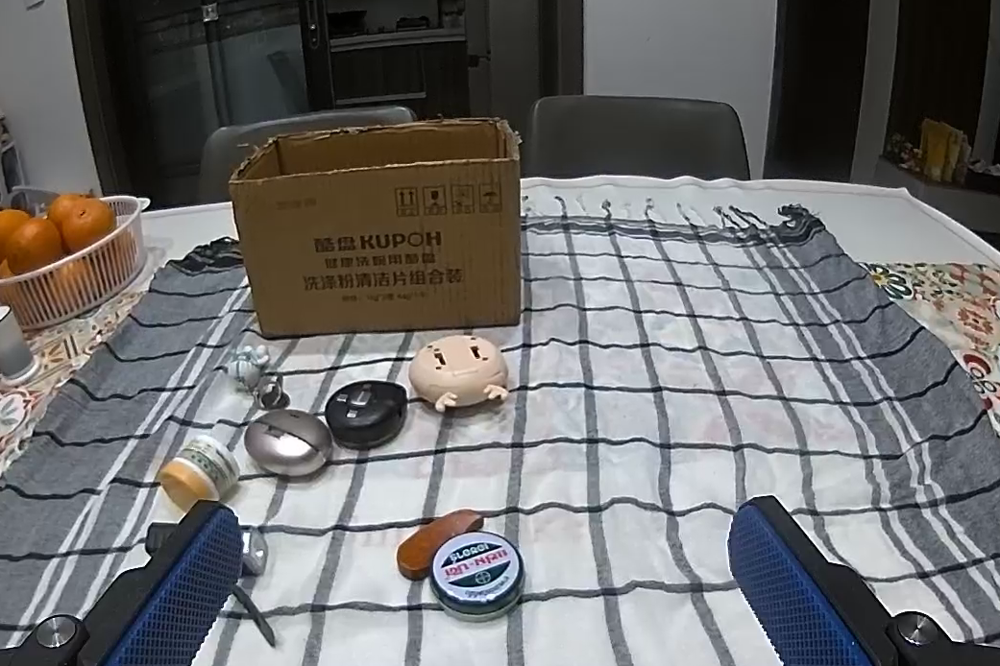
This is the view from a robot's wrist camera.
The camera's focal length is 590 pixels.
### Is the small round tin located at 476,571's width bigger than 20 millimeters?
Yep

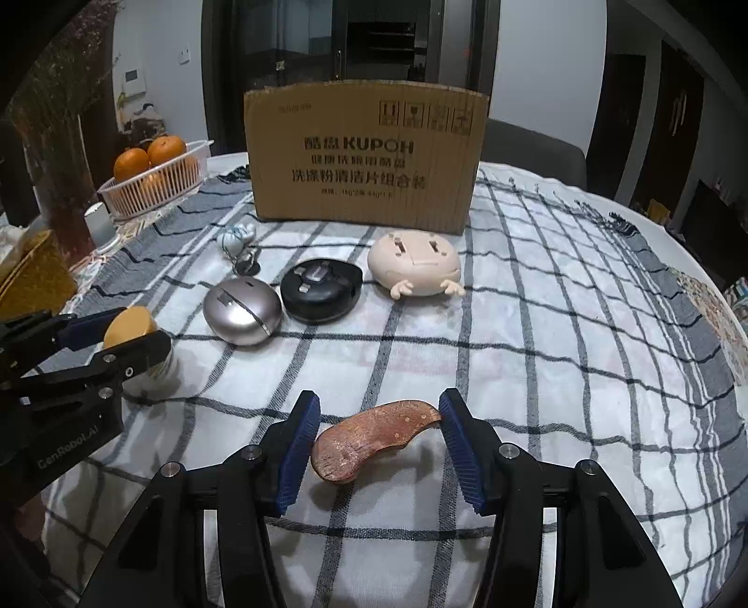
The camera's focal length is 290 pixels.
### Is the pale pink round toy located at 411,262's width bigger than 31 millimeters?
Yep

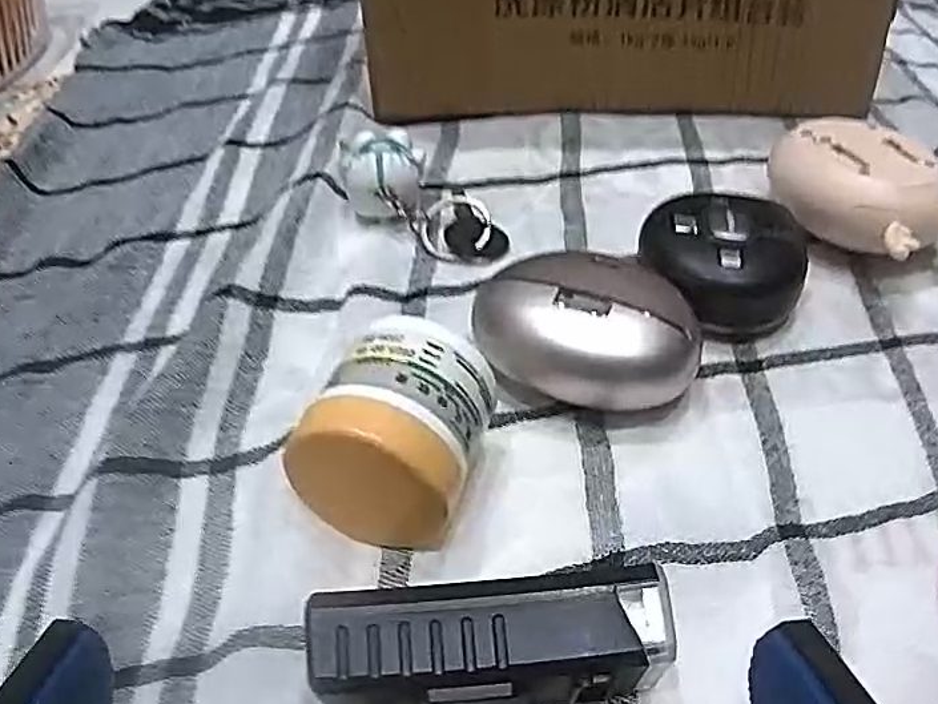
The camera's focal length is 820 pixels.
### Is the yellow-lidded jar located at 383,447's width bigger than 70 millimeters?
Nope

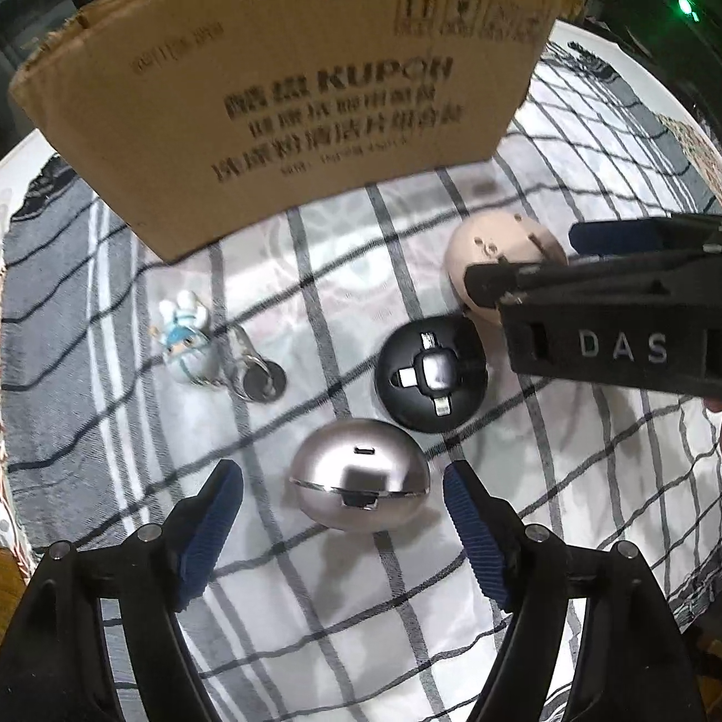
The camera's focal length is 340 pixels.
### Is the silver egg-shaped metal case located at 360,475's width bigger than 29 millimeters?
Yep

